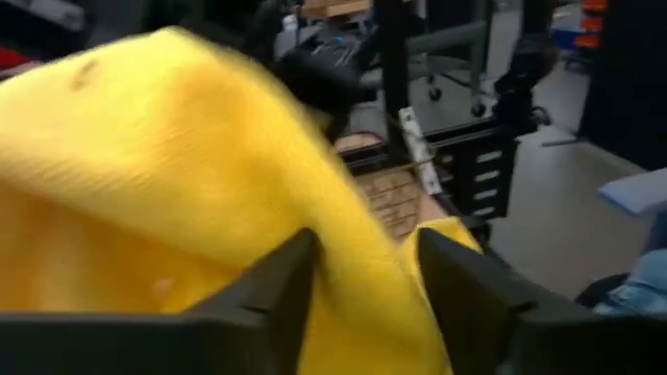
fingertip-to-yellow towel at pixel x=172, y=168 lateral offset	5.7 cm left
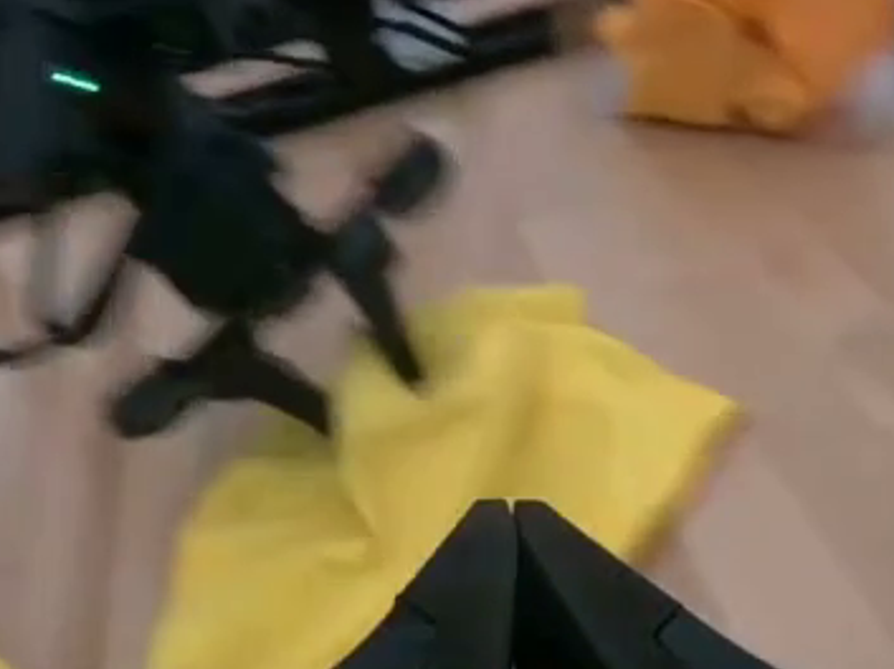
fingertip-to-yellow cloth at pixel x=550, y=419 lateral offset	3.2 cm right
